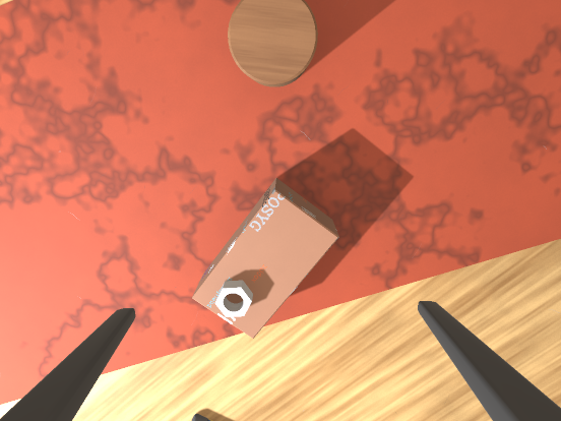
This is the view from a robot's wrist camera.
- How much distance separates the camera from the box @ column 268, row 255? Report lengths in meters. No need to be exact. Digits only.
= 0.24
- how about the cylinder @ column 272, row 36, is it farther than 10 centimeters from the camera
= yep
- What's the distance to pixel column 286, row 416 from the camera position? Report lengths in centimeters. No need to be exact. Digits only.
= 32
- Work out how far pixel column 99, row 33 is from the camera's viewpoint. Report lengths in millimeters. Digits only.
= 245
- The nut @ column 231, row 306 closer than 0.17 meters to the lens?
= nope
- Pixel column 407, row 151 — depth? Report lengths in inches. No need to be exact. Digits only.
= 10
